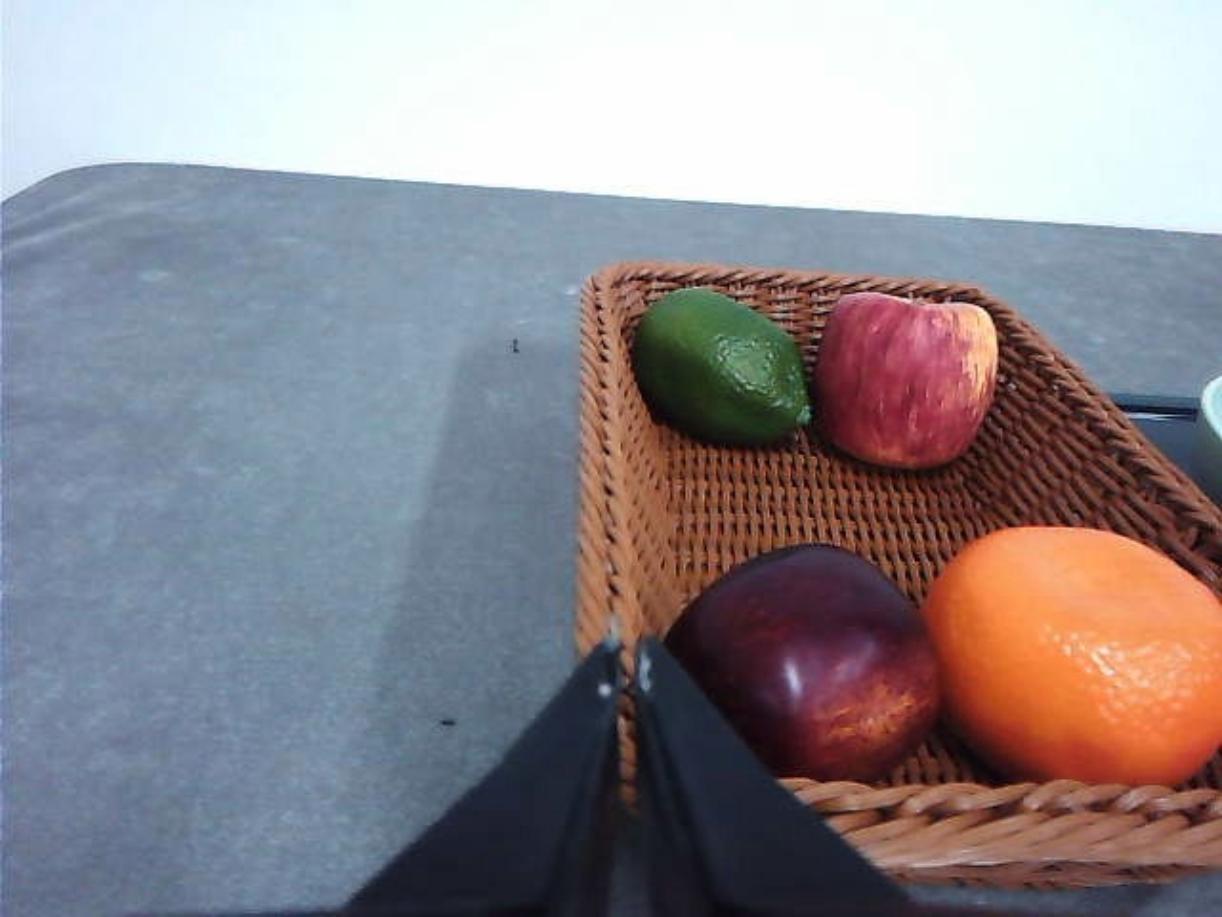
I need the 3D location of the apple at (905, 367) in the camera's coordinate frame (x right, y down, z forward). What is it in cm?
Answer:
(10.3, -3.4, 33.0)
